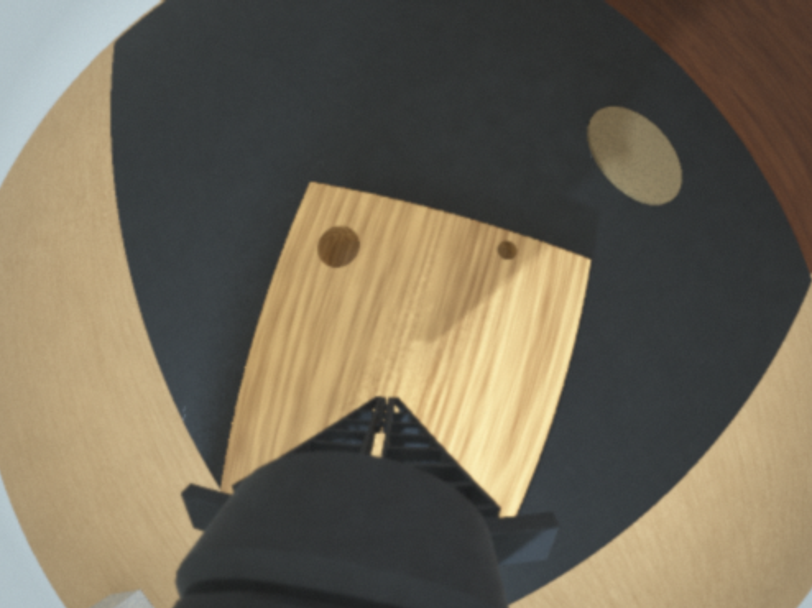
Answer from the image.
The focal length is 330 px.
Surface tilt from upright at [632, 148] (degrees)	90
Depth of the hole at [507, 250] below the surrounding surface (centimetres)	1.4
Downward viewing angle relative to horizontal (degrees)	81
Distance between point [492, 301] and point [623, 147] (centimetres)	19.0
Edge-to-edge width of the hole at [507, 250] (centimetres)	1.1
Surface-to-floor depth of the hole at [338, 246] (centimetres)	2.5
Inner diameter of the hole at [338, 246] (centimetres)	2.5
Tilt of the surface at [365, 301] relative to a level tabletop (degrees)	0
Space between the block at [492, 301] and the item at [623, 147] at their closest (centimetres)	9.0
